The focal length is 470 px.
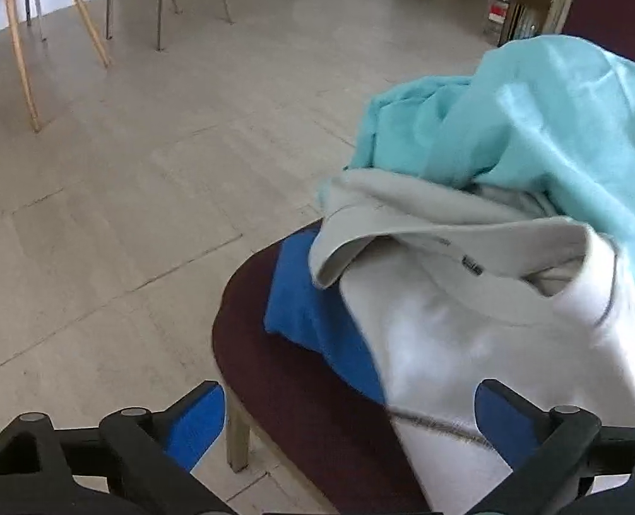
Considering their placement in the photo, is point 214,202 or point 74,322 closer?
point 74,322

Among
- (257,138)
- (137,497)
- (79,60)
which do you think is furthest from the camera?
(79,60)

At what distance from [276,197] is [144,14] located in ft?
5.930

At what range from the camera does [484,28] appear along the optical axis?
2275 mm

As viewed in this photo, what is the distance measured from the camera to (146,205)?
3.506 ft

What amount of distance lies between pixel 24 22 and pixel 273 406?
301.6 centimetres

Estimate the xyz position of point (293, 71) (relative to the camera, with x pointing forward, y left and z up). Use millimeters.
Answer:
(1665, 100, 699)

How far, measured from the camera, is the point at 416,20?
2.325m

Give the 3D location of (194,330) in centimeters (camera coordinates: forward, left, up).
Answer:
(82.5, 22.4, -13.1)

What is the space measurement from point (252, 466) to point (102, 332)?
38.5 cm

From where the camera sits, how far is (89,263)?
3.031ft

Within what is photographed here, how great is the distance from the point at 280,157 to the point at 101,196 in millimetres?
482

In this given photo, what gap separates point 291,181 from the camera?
115.7 centimetres

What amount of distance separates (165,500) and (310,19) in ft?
8.022

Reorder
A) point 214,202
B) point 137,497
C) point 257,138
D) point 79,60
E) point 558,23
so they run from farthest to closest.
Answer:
point 79,60 > point 257,138 > point 214,202 > point 558,23 > point 137,497

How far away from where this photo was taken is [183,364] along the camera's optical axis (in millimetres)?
774

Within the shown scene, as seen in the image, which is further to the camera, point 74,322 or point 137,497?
point 74,322

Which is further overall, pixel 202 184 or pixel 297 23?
pixel 297 23

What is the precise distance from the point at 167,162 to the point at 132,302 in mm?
479

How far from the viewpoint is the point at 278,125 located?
1.357 m

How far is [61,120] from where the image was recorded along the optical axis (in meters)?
1.349

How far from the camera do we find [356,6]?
2.445 m

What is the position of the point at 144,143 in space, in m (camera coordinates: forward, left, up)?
(1.259, 0.502, 0.329)
